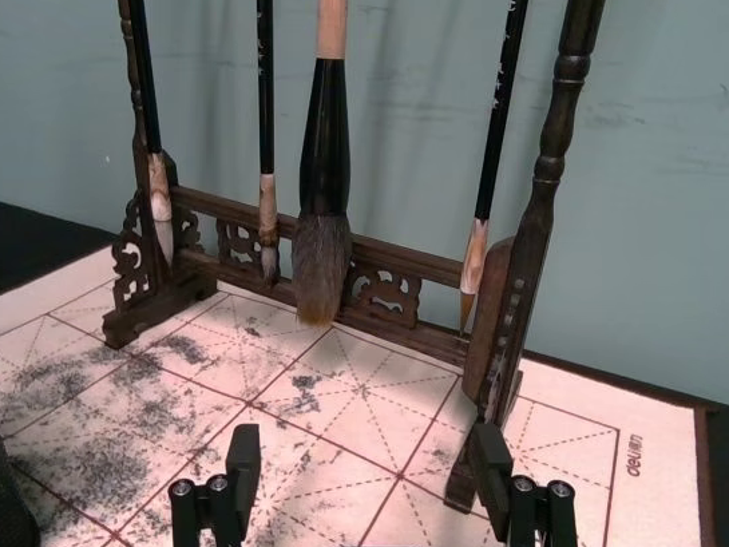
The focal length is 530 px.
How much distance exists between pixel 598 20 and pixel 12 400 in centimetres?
36.2

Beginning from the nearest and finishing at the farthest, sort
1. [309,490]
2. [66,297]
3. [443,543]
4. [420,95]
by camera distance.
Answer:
[443,543]
[309,490]
[420,95]
[66,297]

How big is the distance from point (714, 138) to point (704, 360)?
140mm

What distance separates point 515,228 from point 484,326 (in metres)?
0.125

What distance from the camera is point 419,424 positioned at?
0.308 m

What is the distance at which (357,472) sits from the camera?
27.5 cm

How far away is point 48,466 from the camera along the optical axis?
10.52 inches

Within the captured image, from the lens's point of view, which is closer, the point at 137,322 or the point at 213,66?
the point at 137,322

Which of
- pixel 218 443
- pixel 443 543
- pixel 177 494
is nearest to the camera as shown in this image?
pixel 177 494

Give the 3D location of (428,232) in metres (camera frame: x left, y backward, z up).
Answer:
(-0.047, -0.390, 0.030)

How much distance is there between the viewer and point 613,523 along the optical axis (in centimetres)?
25.6

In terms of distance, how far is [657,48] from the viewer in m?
0.293

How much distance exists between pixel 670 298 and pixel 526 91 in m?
0.160

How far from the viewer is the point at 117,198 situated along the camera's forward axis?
1.688ft

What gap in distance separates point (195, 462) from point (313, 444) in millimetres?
63

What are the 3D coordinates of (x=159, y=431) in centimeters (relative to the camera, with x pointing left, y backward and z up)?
(11.6, -29.3, -9.0)

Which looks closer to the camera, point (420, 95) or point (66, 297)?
point (420, 95)

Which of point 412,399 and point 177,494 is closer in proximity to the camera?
point 177,494

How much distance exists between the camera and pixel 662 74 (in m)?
0.296

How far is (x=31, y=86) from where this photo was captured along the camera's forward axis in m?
0.496

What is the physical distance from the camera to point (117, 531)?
0.238 metres

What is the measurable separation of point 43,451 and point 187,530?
0.645 ft

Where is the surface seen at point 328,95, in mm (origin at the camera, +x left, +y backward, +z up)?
(16, -238, 81)
